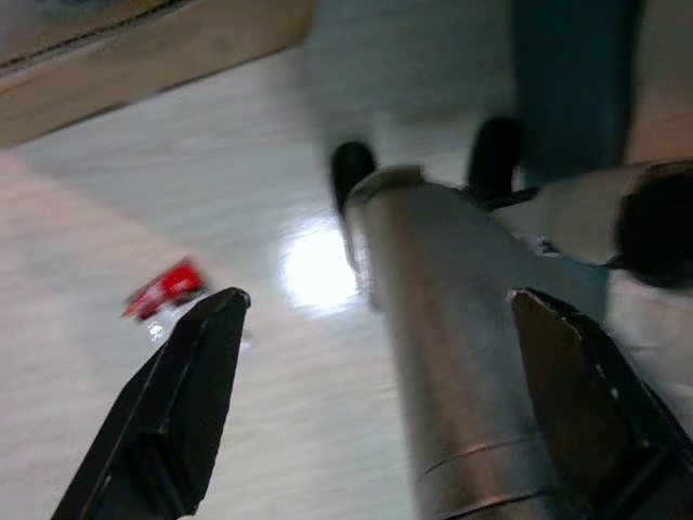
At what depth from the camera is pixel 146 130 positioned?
0.541 metres

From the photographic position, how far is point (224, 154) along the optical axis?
560 mm

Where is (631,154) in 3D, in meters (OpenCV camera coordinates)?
(0.270, -0.100, 0.423)

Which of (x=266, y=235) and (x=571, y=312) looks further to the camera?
(x=266, y=235)

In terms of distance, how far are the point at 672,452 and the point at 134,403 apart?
83mm

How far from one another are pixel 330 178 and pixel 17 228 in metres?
0.410

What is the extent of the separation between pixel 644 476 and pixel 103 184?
2.049 feet

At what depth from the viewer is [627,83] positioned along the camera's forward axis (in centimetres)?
41.2

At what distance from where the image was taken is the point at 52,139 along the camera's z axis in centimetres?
53.6

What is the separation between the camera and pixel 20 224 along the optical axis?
0.566 m

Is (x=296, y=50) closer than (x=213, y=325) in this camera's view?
No

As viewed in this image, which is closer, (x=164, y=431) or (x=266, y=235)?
(x=164, y=431)

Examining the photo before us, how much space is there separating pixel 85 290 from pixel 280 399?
0.322m

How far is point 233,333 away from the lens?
100mm

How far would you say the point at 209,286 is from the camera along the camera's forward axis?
614 mm

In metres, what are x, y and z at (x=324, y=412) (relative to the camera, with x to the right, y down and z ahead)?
(-0.043, 0.246, 0.706)

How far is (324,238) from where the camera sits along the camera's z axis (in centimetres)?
61.2
